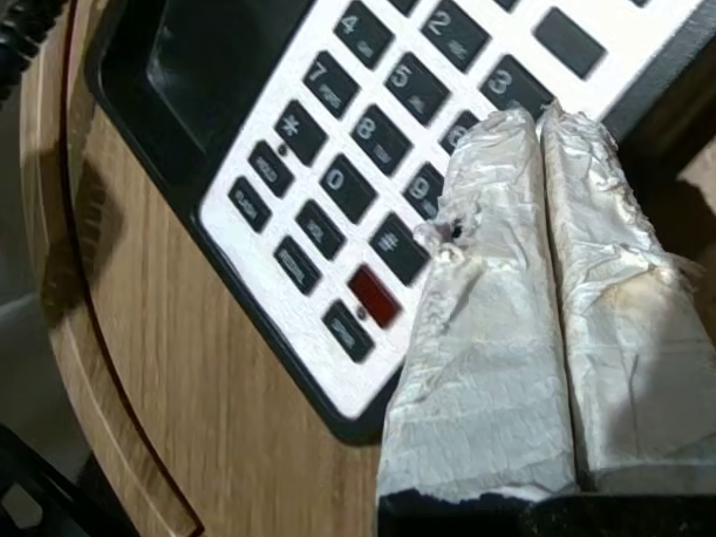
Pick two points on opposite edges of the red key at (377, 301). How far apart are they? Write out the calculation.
Real span ≈ 1.5 cm
Edge pixels: (354, 273), (393, 319)
Apparent span = √((393 − 354)² + (319 − 273)²) = 60 px
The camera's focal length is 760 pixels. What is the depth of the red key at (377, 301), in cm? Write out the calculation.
Distance from the camera = focal length × real span ÷ apparent span = 760 × 1.5 ÷ 60 = 19.0 cm
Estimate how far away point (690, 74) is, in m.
0.143
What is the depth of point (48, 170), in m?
0.295
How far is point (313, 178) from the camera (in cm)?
19.1
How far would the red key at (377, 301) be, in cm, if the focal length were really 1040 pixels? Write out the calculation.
Distance from the camera = focal length × real span ÷ apparent span = 1040 × 1.5 ÷ 60 = 26.0 cm
